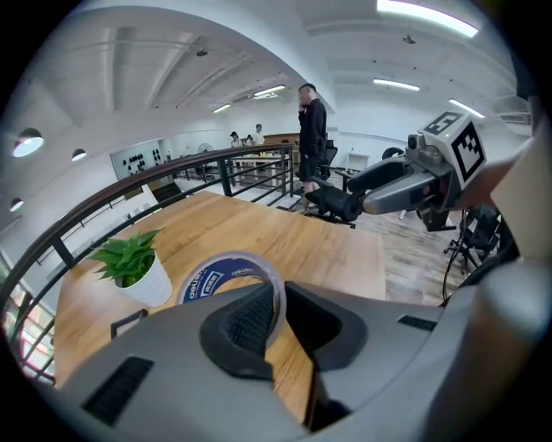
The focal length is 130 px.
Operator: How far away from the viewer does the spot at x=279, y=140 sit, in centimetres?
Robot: Approximately 464.8 centimetres.
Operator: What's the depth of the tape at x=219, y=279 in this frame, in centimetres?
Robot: Approximately 12.1 centimetres.
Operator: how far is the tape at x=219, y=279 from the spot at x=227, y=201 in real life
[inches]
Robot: Approximately 22.2 inches.
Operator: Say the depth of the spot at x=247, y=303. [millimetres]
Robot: Approximately 72 millimetres.
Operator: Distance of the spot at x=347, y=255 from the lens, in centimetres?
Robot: Approximately 31.2 centimetres.
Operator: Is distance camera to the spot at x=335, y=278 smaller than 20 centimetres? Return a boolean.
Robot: False
